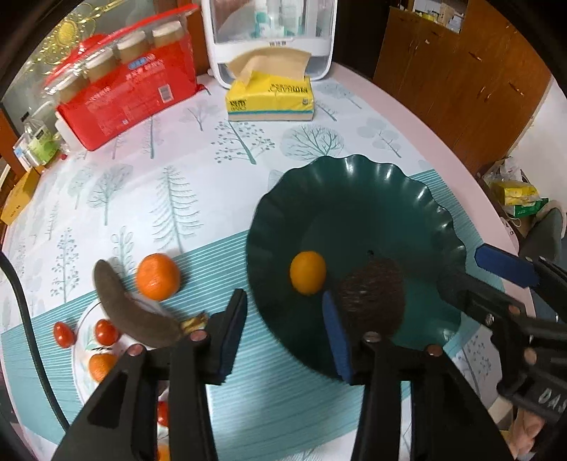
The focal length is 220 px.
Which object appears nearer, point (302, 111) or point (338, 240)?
point (338, 240)

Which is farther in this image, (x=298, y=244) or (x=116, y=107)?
(x=116, y=107)

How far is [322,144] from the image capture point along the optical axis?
0.287 metres

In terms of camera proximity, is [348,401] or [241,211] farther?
[241,211]

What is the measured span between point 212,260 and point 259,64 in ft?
0.946

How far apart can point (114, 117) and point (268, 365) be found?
48.6cm

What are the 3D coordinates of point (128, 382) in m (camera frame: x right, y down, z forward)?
(-0.052, 0.048, 0.047)

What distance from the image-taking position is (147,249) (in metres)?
0.215

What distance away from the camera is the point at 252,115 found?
0.989ft

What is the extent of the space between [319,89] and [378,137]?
180 millimetres

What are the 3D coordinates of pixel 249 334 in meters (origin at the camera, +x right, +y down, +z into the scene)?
(-0.029, 0.085, 0.181)

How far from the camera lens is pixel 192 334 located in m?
0.076

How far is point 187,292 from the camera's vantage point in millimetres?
196

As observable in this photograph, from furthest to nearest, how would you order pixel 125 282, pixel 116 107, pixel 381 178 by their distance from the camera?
pixel 116 107
pixel 381 178
pixel 125 282

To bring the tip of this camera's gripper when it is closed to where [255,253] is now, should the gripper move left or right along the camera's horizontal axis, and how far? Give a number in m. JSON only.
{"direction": "left", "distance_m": 0.023}

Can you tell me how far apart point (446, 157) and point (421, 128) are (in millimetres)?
85

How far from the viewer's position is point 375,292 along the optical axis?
0.142 meters

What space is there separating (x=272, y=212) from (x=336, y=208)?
72mm

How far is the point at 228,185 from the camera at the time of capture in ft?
0.829

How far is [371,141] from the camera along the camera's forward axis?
0.297 meters

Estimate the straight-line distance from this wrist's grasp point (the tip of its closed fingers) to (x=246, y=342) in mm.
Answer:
80

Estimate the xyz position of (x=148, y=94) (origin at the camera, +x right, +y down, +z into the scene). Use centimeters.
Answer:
(-26.0, -28.3, 29.3)

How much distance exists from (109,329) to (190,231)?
0.143 m

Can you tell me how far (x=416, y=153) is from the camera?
0.293m

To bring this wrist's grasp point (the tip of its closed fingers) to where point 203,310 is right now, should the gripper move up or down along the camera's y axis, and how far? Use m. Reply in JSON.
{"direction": "down", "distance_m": 0.031}

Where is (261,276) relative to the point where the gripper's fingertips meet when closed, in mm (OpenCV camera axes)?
(-17, -5, 52)

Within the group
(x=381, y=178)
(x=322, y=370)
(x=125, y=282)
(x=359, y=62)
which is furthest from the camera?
(x=359, y=62)
